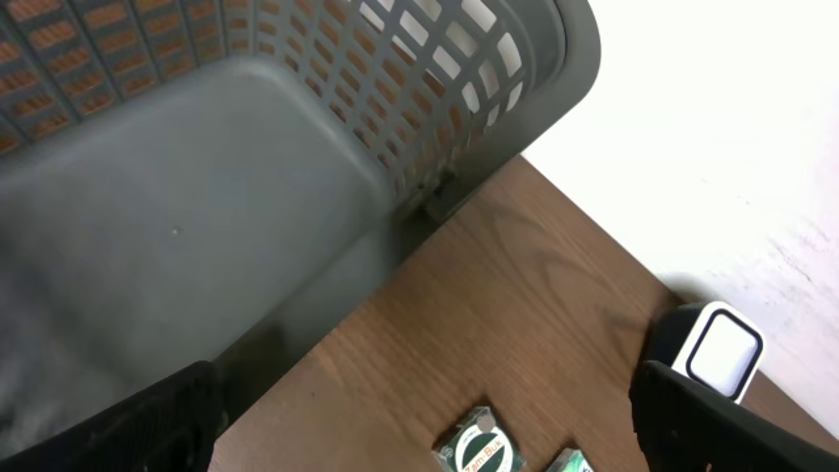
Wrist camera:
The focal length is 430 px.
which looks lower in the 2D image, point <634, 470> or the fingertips Point <634, 470>.
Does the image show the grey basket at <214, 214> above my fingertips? Yes.
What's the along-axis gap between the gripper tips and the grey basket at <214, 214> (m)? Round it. 0.26 m.
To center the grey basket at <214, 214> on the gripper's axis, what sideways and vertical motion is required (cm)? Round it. Left by 18 cm, down by 7 cm.
